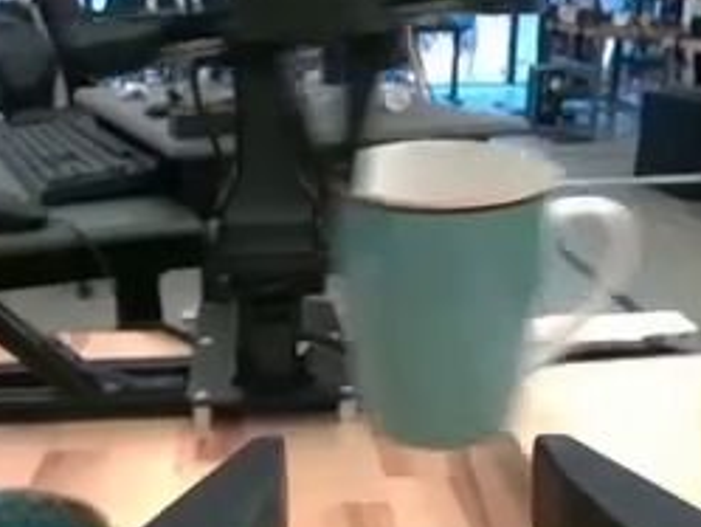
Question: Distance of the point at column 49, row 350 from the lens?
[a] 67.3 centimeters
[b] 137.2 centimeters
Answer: [a]

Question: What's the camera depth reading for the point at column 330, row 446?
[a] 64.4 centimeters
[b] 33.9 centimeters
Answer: [a]

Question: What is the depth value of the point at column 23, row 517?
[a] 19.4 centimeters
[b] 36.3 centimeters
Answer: [b]

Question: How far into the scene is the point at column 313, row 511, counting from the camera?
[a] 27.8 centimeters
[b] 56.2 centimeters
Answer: [b]

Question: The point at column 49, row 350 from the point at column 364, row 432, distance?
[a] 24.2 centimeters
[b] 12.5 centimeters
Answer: [a]

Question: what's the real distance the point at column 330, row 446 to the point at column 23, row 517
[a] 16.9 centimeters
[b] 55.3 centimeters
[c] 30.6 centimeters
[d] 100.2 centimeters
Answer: [c]

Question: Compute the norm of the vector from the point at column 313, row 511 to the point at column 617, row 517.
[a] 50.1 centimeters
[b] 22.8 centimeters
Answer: [a]

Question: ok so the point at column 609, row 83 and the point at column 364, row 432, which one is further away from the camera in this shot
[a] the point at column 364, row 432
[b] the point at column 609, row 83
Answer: [b]

